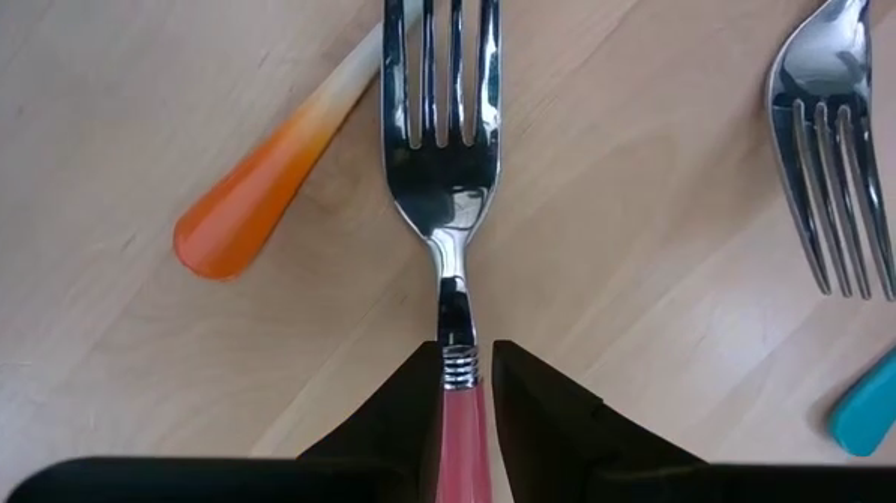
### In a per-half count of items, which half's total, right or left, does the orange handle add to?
Left.

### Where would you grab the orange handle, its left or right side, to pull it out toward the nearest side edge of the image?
Left.

